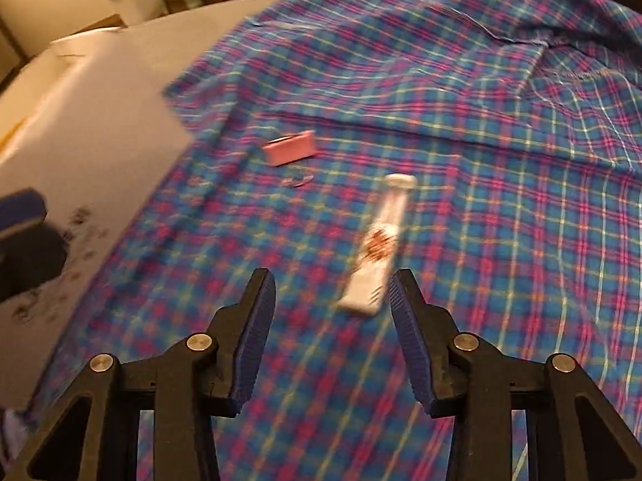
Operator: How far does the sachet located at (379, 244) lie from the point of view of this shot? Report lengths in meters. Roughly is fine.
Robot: 0.17 m
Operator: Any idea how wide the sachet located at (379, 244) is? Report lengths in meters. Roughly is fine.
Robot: 0.02 m
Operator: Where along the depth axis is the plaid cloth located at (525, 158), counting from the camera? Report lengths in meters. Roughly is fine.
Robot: 0.19 m
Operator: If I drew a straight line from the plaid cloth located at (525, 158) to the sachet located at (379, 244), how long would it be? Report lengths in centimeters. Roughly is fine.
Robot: 11 cm
